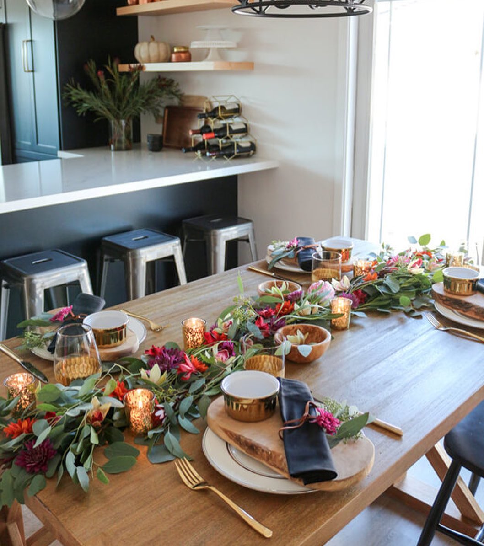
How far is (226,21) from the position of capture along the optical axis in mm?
3893

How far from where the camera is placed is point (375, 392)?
1.38 m

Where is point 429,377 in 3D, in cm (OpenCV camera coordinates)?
(43, 24, 145)

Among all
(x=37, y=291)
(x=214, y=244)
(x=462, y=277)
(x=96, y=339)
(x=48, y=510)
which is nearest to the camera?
(x=48, y=510)

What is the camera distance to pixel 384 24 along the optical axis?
3.32 m

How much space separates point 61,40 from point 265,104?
1.47 metres

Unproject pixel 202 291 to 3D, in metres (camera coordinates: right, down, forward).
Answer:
(-0.13, 0.06, 2.01)

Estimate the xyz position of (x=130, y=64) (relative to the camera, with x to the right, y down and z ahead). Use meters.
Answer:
(-0.74, -1.39, 4.20)

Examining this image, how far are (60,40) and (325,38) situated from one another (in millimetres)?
1815

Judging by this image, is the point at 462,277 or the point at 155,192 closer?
the point at 462,277

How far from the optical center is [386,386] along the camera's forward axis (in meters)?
1.41

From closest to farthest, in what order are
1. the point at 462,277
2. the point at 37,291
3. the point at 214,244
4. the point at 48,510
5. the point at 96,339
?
the point at 48,510 → the point at 96,339 → the point at 462,277 → the point at 37,291 → the point at 214,244

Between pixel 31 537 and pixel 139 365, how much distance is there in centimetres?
86

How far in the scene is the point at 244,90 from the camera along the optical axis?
3.92 m

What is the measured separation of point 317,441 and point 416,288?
99 centimetres

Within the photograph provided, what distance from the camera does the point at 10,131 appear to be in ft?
16.3

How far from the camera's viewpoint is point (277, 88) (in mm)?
3748

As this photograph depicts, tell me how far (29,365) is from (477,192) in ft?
8.04

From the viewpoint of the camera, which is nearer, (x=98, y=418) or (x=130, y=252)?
(x=98, y=418)

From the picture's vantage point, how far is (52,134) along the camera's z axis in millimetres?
4422

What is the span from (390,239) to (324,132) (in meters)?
0.72

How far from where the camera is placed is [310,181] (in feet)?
12.3

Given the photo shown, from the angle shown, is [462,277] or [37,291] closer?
[462,277]
